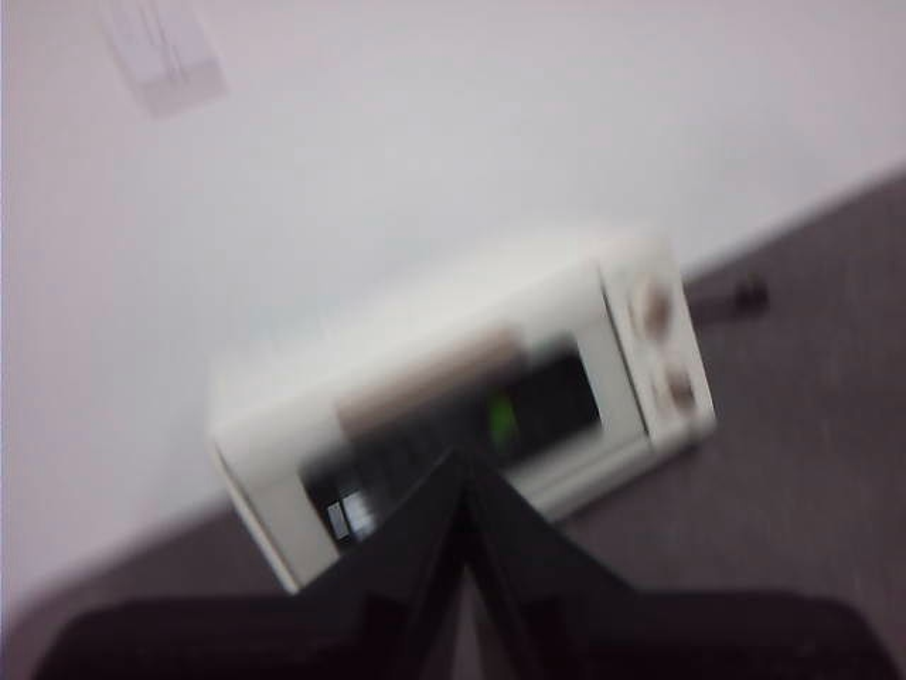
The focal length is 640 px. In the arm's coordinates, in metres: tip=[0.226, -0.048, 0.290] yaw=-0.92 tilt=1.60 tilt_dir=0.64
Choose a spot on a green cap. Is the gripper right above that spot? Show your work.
Green cap: pixel (499, 417)
Going straight down, the gripper lands: below the image
Error right in the image ≈ -0.026 m
Error up in the image ≈ 0.328 m
Image right, in the arm's axes = (cos(yaw), sin(yaw)) = (cos(-0.92), sin(-0.92)) = (0.606, -0.796)
Image up, in the arm's axes = (-sin(yaw), cos(yaw)) = (0.796, 0.606)
Move = error right * image right + error up * image up = -0.026 * (0.606, -0.796) + 0.328 * (0.796, 0.606) = (0.245, 0.219) m
Goal = tip + move = (0.226, -0.048) + (0.245, 0.219) = (0.471, 0.171) m
Distance to move = sqrt(0.245^2 + 0.219^2) = 0.329 m
Lined up (within 0.02 m)? 0.329 >= 0.02, so no
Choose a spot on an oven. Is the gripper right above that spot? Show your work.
Oven: pixel (426, 319)
Going straight down, the gripper lands: below the image
Error right in the image ≈ -0.052 m
Error up in the image ≈ 0.349 m
Image right, in the arm's axes = (cos(yaw), sin(yaw)) = (cos(-0.92), sin(-0.92)) = (0.606, -0.796)
Image up, in the arm's axes = (-sin(yaw), cos(yaw)) = (0.796, 0.606)
Move = error right * image right + error up * image up = -0.052 * (0.606, -0.796) + 0.349 * (0.796, 0.606) = (0.246, 0.253) m
Goal = tip + move = (0.226, -0.048) + (0.246, 0.253) = (0.472, 0.205) m
Distance to move = sqrt(0.246^2 + 0.253^2) = 0.353 m
Lined up (within 0.02 m)? 0.353 >= 0.02, so no
